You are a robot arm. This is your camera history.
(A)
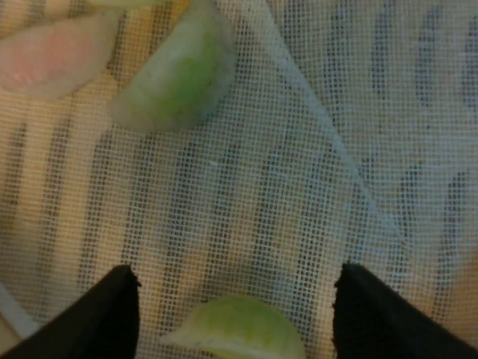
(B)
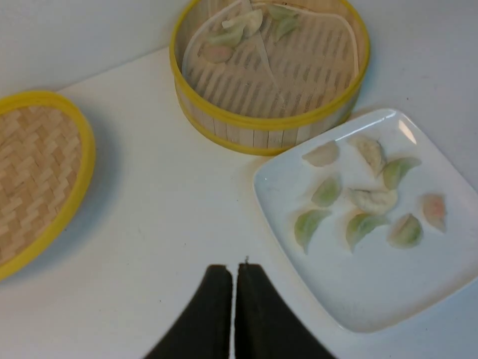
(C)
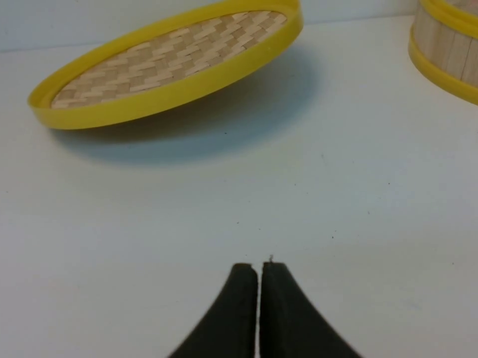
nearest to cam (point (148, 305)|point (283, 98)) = point (148, 305)
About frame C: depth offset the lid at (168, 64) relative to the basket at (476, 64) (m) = 0.08
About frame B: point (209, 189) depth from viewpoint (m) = 0.56
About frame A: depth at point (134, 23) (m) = 0.14
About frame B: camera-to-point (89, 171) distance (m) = 0.48
